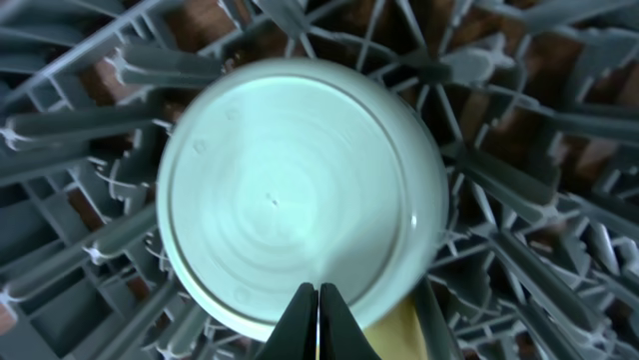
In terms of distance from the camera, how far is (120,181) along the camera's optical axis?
182 millimetres

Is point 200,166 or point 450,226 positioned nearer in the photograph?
point 200,166

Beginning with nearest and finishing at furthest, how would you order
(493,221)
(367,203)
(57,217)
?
1. (367,203)
2. (493,221)
3. (57,217)

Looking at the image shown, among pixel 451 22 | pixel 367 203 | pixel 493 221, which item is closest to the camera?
pixel 367 203

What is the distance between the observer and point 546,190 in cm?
10.7

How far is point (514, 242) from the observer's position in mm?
170

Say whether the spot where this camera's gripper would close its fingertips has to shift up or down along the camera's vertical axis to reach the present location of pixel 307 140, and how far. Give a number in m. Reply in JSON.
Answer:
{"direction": "up", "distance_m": 0.047}

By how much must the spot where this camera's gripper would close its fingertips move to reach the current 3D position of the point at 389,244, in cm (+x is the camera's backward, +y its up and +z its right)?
(-1.2, 1.3, 2.4)

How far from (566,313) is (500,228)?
2.72 inches

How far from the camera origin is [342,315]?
71mm

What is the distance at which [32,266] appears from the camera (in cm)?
19.7

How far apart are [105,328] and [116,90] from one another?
0.16 metres

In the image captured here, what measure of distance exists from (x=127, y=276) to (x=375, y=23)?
0.749ft

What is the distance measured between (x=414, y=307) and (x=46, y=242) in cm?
23.1

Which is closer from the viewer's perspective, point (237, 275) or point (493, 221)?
point (237, 275)

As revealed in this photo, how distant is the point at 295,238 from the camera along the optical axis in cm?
10.9

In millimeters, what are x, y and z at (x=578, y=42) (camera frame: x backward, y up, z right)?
(-163, 69, 133)

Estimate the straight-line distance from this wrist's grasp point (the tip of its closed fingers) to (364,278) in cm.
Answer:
2.4

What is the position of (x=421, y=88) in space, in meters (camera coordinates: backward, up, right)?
(-0.172, 0.048, 0.056)

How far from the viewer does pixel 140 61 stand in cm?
10.9

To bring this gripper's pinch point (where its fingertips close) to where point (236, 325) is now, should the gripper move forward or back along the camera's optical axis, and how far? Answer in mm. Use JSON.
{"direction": "forward", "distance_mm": 24}

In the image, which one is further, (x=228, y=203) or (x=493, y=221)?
(x=493, y=221)

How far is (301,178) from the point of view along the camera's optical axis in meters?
0.10

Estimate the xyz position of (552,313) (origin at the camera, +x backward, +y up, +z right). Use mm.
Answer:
(-129, -54, 95)

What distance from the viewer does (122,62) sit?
0.339 feet
